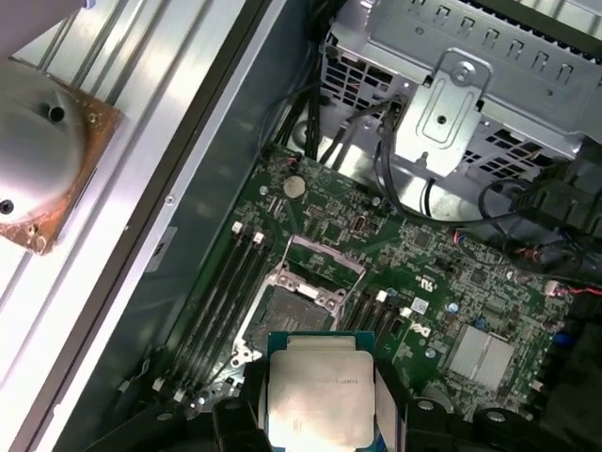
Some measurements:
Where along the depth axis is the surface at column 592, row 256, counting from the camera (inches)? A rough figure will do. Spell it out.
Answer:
ten inches
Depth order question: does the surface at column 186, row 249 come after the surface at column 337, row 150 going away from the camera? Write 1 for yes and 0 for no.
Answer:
0
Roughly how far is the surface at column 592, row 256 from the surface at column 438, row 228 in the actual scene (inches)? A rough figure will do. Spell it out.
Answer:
four inches
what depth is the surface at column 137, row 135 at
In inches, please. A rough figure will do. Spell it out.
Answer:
fourteen inches
